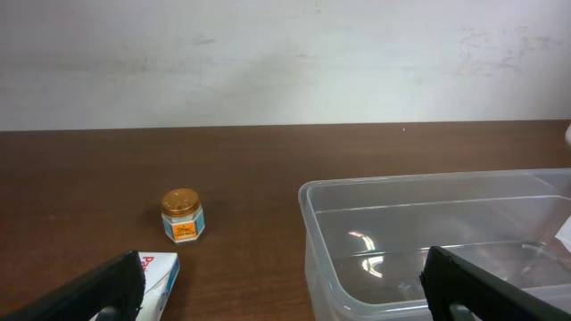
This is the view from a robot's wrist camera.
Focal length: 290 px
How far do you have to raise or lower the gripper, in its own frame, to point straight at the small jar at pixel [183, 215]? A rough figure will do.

Shift 0.11 m down.

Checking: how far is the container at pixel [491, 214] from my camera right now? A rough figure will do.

Approximately 0.33 m.

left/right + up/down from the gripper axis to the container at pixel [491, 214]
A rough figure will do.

Go 0.23 m right and 0.13 m down.

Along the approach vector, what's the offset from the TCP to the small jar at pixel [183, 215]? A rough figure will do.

Around 0.18 m forward.

